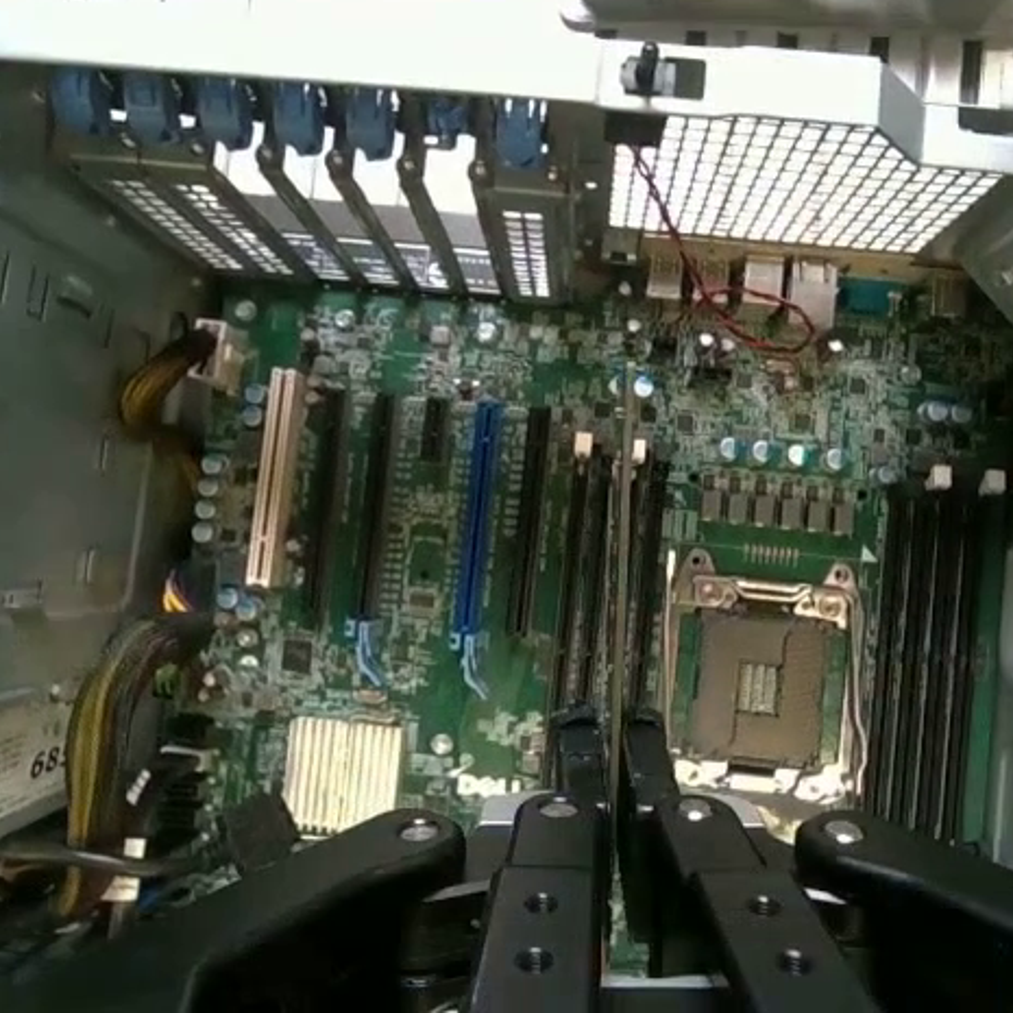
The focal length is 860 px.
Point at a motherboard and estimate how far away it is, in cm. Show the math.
Pixel: (406, 539)
Edge pixels: (188, 563), (885, 553)
Apparent size = sqrt((885 - 188)^2 + (563 - 553)^2) = 697 px
True size ≈ 27.3 cm
Depth = focal length * true size / apparent size = 860 * 27.3 / 697 = 33.7 cm
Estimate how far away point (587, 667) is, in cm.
33.4
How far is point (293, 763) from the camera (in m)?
0.334
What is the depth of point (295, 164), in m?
0.247
